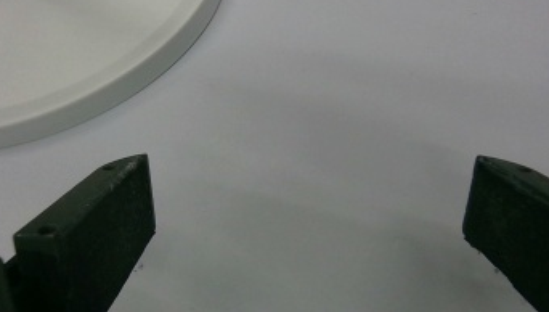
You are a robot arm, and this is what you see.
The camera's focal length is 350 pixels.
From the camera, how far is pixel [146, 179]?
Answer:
8.6 cm from the camera.
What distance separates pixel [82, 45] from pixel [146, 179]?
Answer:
About 9.9 cm, straight-line.
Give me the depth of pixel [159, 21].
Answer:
It's 15.3 cm away.
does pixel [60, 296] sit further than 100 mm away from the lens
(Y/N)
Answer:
N
